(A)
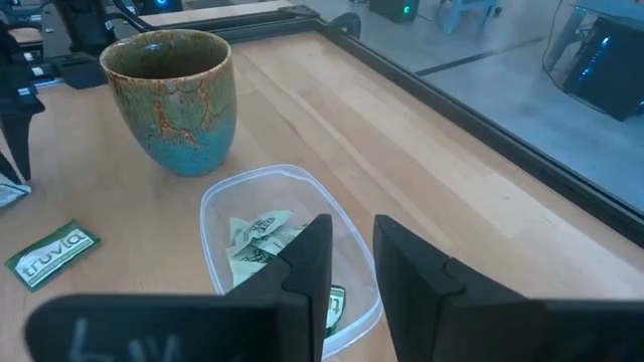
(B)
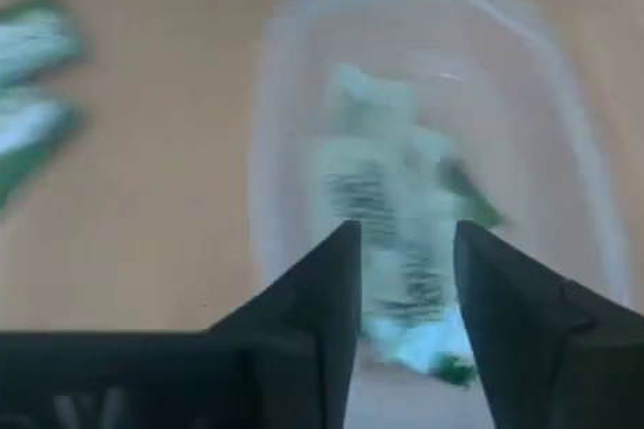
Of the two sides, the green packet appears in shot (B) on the left.
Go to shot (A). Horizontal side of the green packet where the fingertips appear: right
